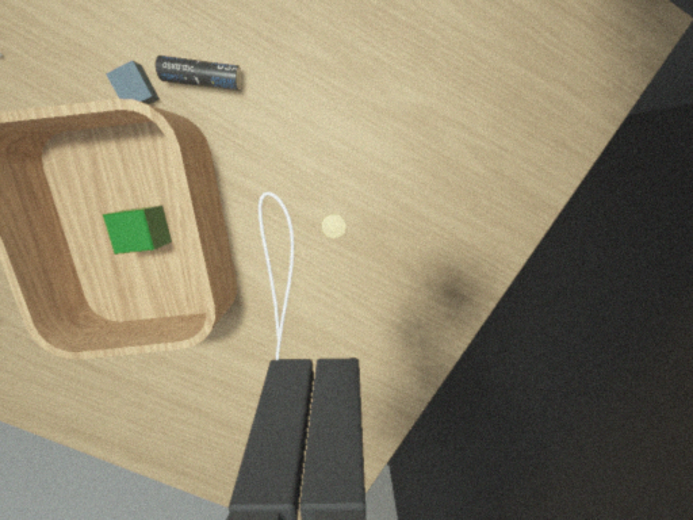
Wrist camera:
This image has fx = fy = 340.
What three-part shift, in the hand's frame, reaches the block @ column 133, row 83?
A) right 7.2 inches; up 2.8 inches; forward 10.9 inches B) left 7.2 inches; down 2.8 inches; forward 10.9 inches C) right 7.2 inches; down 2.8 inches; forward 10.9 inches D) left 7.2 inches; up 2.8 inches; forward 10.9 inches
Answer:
D) left 7.2 inches; up 2.8 inches; forward 10.9 inches
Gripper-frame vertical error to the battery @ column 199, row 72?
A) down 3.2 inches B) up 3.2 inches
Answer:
B) up 3.2 inches
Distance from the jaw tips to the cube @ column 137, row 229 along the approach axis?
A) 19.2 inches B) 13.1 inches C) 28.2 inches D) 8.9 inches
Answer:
D) 8.9 inches
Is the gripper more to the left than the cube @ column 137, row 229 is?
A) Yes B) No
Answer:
B) No
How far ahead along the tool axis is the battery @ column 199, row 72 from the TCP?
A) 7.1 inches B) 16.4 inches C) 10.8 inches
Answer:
C) 10.8 inches
